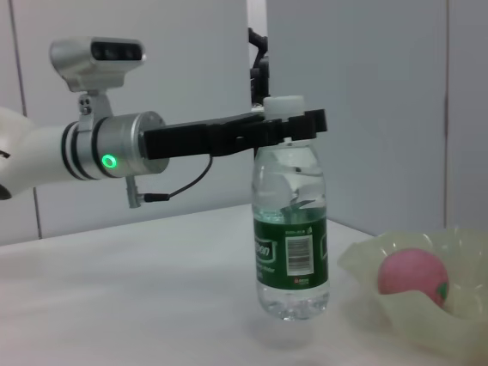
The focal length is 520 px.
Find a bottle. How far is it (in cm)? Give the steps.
Location: (288, 176)
Opposite edges: (286, 139), (294, 319)
Size in pixels = sqrt((294 - 286)**2 + (319 - 139)**2) = 180 px
Physical size ~ 14.7 cm
Depth = focal length * physical size / size in pixels = 520 * 14.7 / 180 = 42.5 cm
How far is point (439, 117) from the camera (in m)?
0.61
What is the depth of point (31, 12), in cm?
78.7
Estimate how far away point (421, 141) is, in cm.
64.0
